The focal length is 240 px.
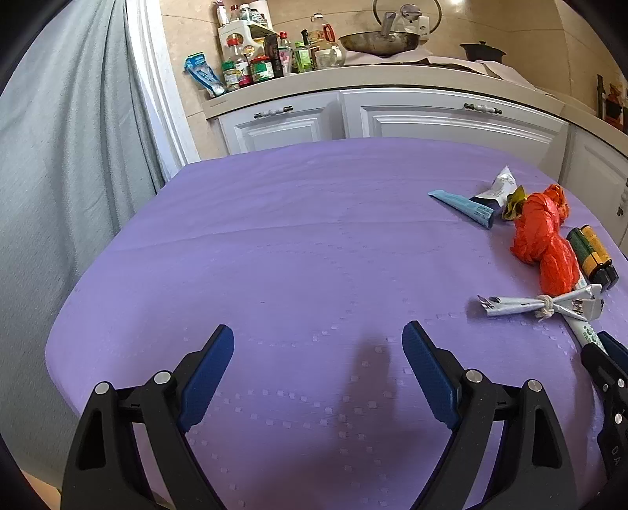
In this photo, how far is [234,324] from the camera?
0.16 m

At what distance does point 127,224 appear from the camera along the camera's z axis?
341 mm

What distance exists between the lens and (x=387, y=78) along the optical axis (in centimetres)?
47.3

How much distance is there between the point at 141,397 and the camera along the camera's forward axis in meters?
0.05

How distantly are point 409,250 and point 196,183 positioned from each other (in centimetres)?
38.7

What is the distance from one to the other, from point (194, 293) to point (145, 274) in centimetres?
9.5

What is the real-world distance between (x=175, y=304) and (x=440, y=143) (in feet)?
1.56

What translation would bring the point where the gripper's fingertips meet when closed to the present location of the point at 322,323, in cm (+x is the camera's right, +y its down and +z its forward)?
(0.3, 0.3, 1.6)

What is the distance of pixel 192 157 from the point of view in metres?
0.56

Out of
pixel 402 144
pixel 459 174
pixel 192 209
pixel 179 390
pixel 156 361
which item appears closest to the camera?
pixel 179 390

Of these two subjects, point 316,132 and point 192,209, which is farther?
point 316,132

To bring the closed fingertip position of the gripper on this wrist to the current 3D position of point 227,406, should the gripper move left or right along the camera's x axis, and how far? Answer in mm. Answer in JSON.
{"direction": "left", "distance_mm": 51}

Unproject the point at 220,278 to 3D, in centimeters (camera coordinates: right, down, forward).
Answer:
(-8.3, 1.3, 19.3)

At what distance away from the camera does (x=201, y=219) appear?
28.2cm

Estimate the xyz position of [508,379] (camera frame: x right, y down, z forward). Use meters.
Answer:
(0.106, 0.065, 0.090)

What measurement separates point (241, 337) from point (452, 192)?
0.860ft

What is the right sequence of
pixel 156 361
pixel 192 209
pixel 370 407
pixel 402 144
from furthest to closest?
pixel 402 144
pixel 192 209
pixel 156 361
pixel 370 407

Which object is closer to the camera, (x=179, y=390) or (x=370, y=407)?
(x=179, y=390)

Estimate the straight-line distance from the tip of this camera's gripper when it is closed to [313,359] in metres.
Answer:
0.02

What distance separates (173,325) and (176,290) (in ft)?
0.13

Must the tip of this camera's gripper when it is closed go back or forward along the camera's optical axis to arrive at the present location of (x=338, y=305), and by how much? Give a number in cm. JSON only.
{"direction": "forward", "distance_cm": 2.4}

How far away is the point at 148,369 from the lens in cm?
13.2

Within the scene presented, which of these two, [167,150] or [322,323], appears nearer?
[322,323]

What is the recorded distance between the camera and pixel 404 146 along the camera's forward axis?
366mm

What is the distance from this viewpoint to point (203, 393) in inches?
2.87

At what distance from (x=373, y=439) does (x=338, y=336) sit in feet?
0.21

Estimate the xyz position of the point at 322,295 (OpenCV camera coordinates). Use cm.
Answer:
(0.3, 2.2, 16.2)
